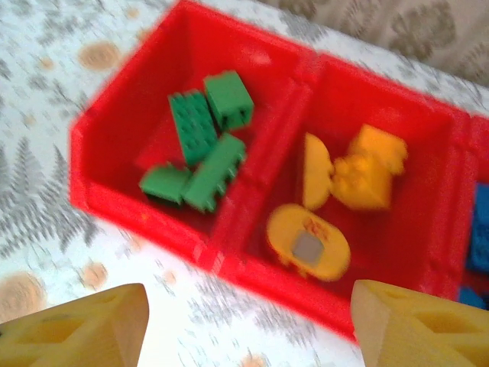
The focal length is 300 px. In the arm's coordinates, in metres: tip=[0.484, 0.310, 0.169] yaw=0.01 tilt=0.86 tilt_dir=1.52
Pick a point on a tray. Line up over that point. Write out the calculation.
Tray: at (130, 218)
Going straight down, the gripper lands at: (235, 309)
Gap right in the picture ≈ -0.077 m
Gap up in the picture ≈ 0.061 m
Picture right, in the arm's axes = (cos(yaw), sin(yaw)) = (cos(0.01), sin(0.01)) = (1.000, 0.010)
Picture up, in the arm's axes = (-sin(yaw), cos(yaw)) = (-0.010, 1.000)
Move = gap right × picture right + gap up × picture up = -0.077 × (1.000, 0.010) + 0.061 × (-0.010, 1.000) = (-0.078, 0.060) m
Goal = tip + move = (0.484, 0.310) + (-0.078, 0.060) = (0.406, 0.370) m
Distance to move = √((-0.078)² + 0.060²) = 0.098 m
Lined up to begin with (within 0.02 m)? 0.098 ≥ 0.02, so no
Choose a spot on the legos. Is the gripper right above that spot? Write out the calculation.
Legos: at (202, 149)
Going straight down, the gripper lands at: (235, 309)
Gap right in the picture ≈ -0.028 m
Gap up in the picture ≈ 0.124 m
Picture right, in the arm's axes = (cos(yaw), sin(yaw)) = (cos(0.01), sin(0.01)) = (1.000, 0.010)
Picture up, in the arm's axes = (-sin(yaw), cos(yaw)) = (-0.010, 1.000)
Move = gap right × picture right + gap up × picture up = -0.028 × (1.000, 0.010) + 0.124 × (-0.010, 1.000) = (-0.029, 0.124) m
Goal = tip + move = (0.484, 0.310) + (-0.029, 0.124) = (0.455, 0.434) m
Distance to move = √((-0.029)² + 0.124²) = 0.127 m
Lined up (within 0.02 m)? 0.127 ≥ 0.02, so no
